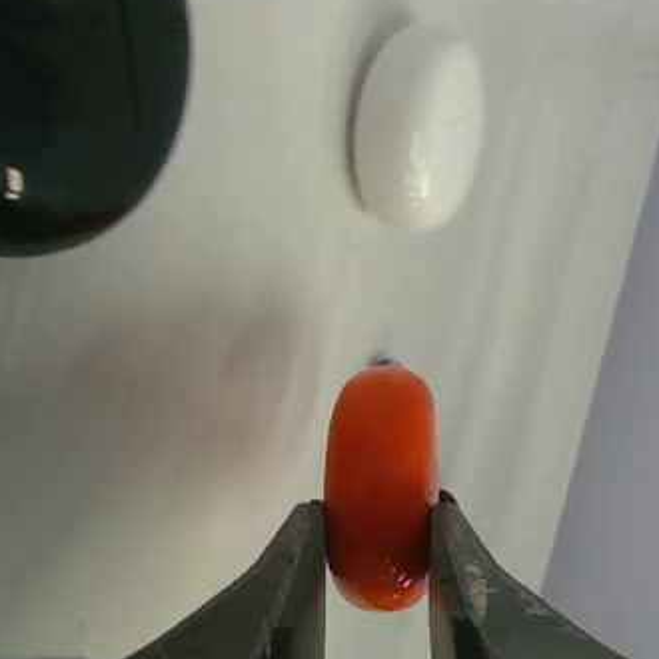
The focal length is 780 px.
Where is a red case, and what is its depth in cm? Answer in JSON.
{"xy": [382, 460], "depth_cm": 13.6}
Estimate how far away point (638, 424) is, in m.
0.758
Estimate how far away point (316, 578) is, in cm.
12.1
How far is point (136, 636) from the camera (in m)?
0.155
